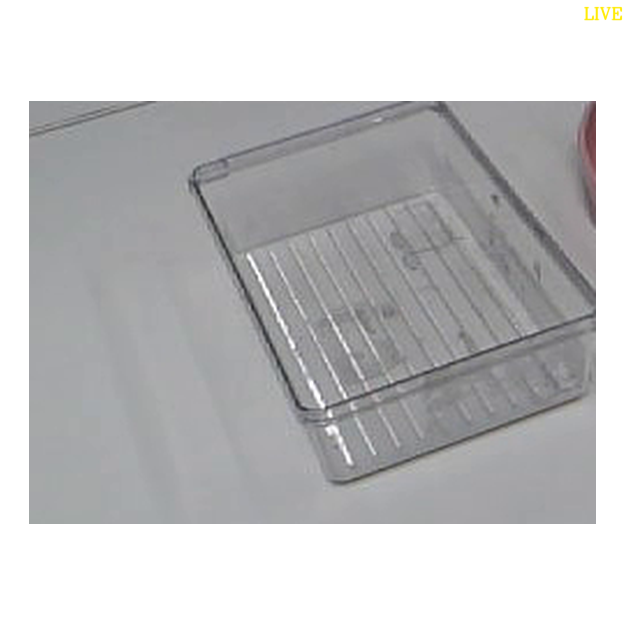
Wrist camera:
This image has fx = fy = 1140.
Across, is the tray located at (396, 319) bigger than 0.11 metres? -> Yes
